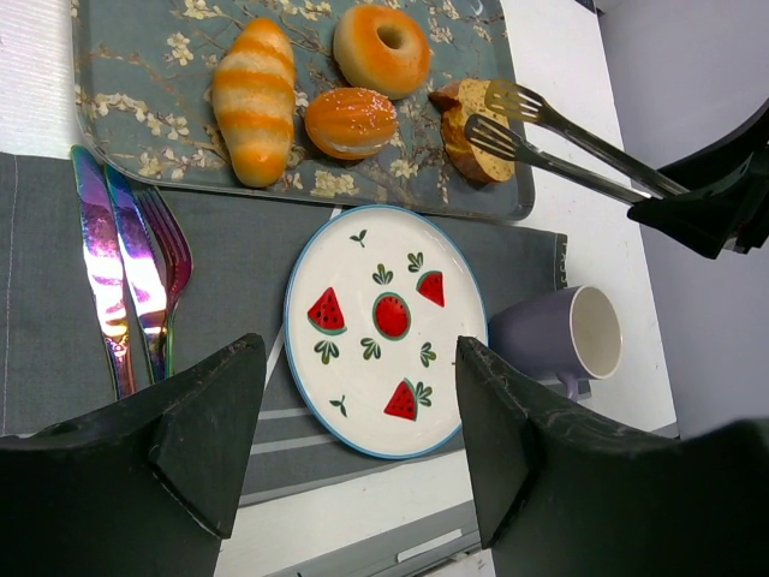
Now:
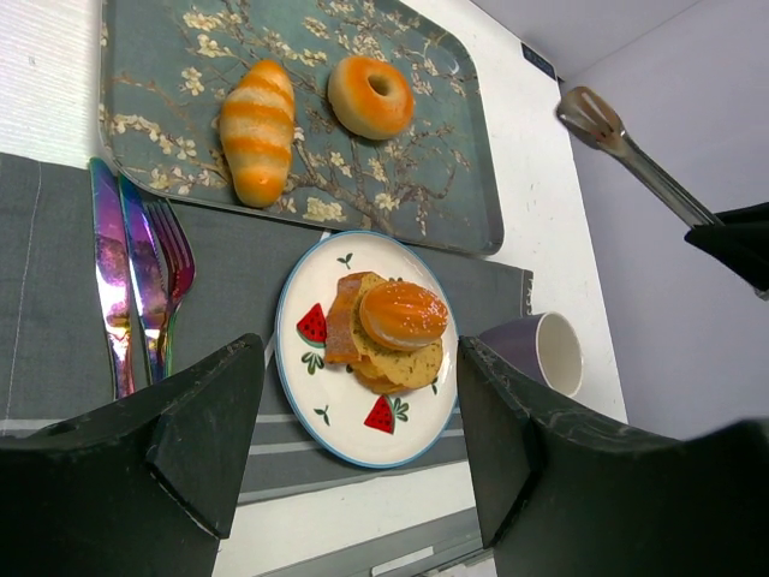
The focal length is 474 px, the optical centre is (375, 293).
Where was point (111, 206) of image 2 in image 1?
[98, 198]
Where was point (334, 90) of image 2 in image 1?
[340, 47]
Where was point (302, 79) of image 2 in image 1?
[303, 37]
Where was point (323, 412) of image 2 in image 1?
[340, 403]
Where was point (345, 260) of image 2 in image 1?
[359, 238]
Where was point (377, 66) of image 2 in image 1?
[388, 15]
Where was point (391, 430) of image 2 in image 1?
[413, 417]
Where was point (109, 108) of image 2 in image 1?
[88, 88]
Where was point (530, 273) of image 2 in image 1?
[564, 237]
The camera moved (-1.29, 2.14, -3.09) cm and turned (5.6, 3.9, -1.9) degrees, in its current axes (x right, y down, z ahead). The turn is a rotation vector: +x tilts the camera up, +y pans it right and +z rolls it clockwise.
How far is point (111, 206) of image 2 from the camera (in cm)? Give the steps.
In image 1: (98, 198)
Lens distortion: small
With the camera's turn undone = (98, 198) rotated by (-5.6, -3.9, 1.9) degrees = (60, 233)
Shift in x = 60 - 111 = -51 px
Pixels from centre = 60 - 375 = -315 px
Depth = (focal length * move right - pixels from centre * move ahead) / shift = (474 * (-1.29) - (-315) * (-3.09)) / (-51) = (-611.46 - 973.35) / (-51) = -1584.81 / (-51) = 31.1 cm
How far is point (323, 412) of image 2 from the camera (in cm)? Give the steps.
In image 1: (340, 403)
Lens distortion: small
With the camera's turn undone = (340, 403) rotated by (-5.6, -3.9, 1.9) degrees = (301, 452)
Shift in y = 452 - 412 = 40 px
Pixels from centre = 452 - 293 = 159 px
Depth = (focal length * move down - pixels from centre * move ahead) / shift = (474 * 2.14 - 159 * (-3.09)) / 40 = (1014.36 - (-491.31)) / 40 = 1505.67 / 40 = 37.6 cm
